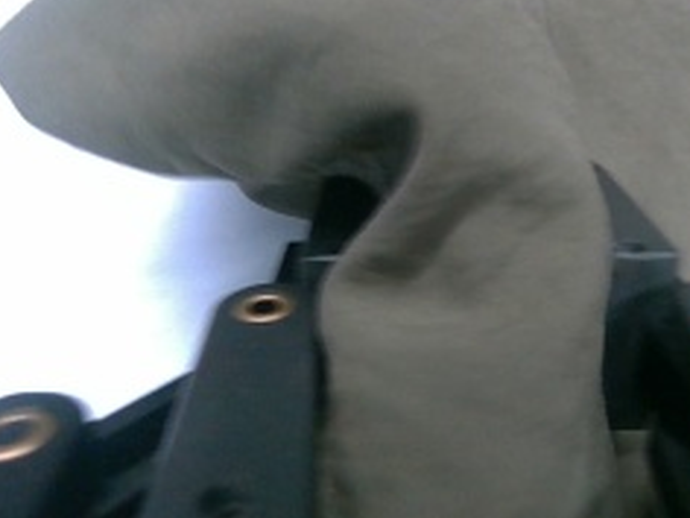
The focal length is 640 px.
<question>Which is more close to camera, the olive cloth near (x=472, y=367) or the spot at (x=147, y=235)?
A. the olive cloth near (x=472, y=367)
B. the spot at (x=147, y=235)</question>
<answer>A. the olive cloth near (x=472, y=367)</answer>
<question>Which is more close to camera, the spot at (x=71, y=294) or the spot at (x=536, y=98)?
A. the spot at (x=71, y=294)
B. the spot at (x=536, y=98)</question>
<answer>B. the spot at (x=536, y=98)</answer>
<question>Which is more close to camera, the spot at (x=92, y=390) or the spot at (x=431, y=299)?
A. the spot at (x=92, y=390)
B. the spot at (x=431, y=299)</question>
<answer>B. the spot at (x=431, y=299)</answer>
<question>Which is more close to camera, the spot at (x=489, y=16) or the spot at (x=264, y=259)?
A. the spot at (x=489, y=16)
B. the spot at (x=264, y=259)</question>
<answer>A. the spot at (x=489, y=16)</answer>
<question>How far is the olive cloth near (x=472, y=367) away from the spot at (x=264, y=259)?
A. 4.7 cm
B. 11.4 cm
C. 7.3 cm</question>
<answer>A. 4.7 cm</answer>
<question>What's the distance between the spot at (x=71, y=294) and the spot at (x=92, y=390)?
A. 1.9 cm
B. 3.5 cm</question>
<answer>A. 1.9 cm</answer>
<question>Q: distance between the spot at (x=536, y=98) and the spot at (x=489, y=16)?</question>
<answer>1.1 cm.</answer>
<question>Give an estimate of the distance between the spot at (x=147, y=235) and the spot at (x=431, y=299).
A. 24.7 cm
B. 10.1 cm
C. 6.5 cm
D. 15.8 cm</question>
<answer>C. 6.5 cm</answer>
